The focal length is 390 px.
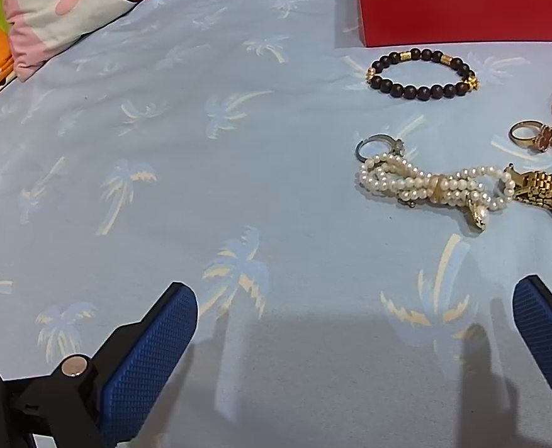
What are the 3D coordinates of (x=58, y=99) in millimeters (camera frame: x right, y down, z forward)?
(-226, -113, 334)

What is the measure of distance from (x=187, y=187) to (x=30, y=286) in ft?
0.369

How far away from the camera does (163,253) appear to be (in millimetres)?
181

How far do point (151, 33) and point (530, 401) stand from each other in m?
0.456

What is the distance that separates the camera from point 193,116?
24.7 centimetres

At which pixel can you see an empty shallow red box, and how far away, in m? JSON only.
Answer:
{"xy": [496, 12], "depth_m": 0.208}

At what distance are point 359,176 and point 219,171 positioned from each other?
0.246 feet

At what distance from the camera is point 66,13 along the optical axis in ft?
1.351

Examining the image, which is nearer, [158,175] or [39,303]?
[39,303]

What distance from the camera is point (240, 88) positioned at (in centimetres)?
25.5

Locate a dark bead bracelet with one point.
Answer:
[424, 75]

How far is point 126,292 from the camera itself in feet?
0.565

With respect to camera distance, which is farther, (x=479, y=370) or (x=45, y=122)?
(x=45, y=122)

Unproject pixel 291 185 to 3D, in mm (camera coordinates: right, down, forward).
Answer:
(8, -19, 187)

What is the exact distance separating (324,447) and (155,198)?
0.149 metres

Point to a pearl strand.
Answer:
[433,188]

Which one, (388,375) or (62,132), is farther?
(62,132)

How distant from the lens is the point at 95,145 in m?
0.257

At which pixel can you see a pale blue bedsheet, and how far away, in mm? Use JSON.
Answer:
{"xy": [163, 150], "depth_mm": 231}

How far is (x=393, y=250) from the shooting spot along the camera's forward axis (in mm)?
152

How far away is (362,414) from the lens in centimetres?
11.7
